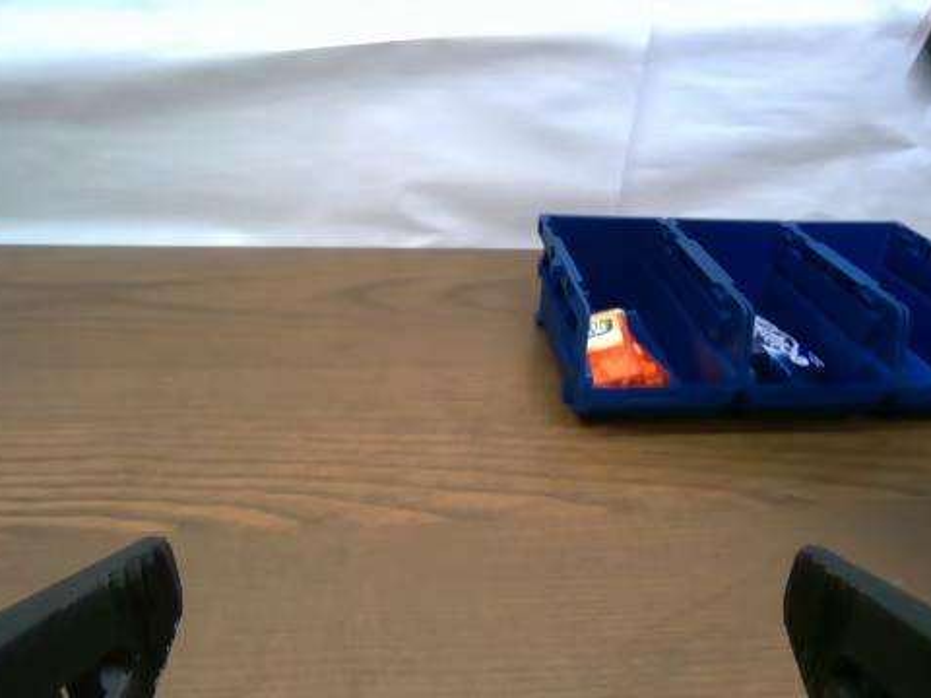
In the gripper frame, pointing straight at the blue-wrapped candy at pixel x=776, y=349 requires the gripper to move down.
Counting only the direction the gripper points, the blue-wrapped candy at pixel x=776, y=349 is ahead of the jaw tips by 0.313 m.
